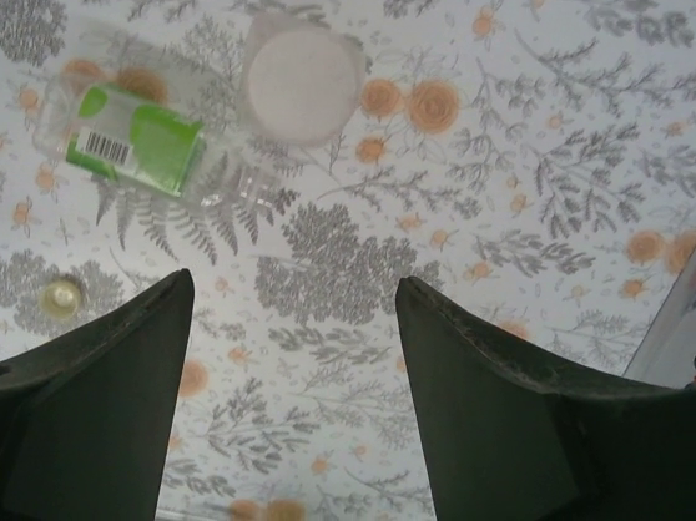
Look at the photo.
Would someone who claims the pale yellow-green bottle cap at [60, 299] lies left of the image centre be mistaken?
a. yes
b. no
b. no

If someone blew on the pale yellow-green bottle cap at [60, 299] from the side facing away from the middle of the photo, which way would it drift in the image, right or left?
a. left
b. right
b. right

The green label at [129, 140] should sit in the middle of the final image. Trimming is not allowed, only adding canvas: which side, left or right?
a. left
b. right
a. left

